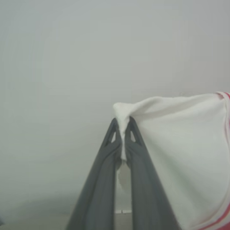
What's the camera's distance to the plain light wall at (54, 63), in mm? A rough figure will do. Answer: approximately 318 mm
In this picture, how far from the camera is the spot at (225, 54), in mm? A rough figure will do. Answer: approximately 299 mm
Say the depth of the spot at (8, 48). Use mm. A rough figure will do. Answer: approximately 308 mm
Roughly how far is the plain light wall at (54, 63) from the spot at (225, 54) in the actual scene, in mm? A rough figure will do. Answer: approximately 348 mm
How far away from the viewer does the spot at (80, 63) sit, in mm? A rough figure will do. Answer: approximately 317 mm
Range to the spot at (150, 57), in mm? A rough figure will do. Answer: approximately 309 mm
